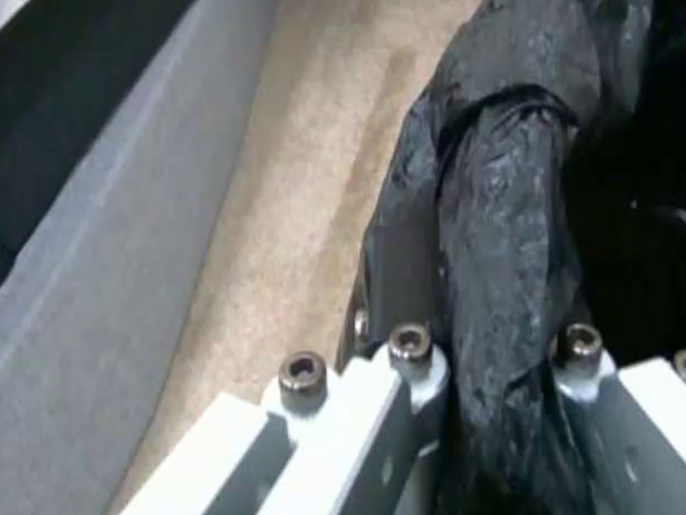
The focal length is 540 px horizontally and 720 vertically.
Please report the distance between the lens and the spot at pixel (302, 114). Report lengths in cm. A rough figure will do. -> 81
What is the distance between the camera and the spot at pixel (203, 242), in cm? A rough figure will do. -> 70
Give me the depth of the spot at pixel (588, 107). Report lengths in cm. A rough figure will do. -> 11
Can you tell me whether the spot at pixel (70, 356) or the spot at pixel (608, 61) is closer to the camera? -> spot at pixel (608, 61)
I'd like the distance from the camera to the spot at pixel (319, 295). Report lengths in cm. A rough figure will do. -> 62
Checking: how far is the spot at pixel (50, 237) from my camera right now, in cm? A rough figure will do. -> 51
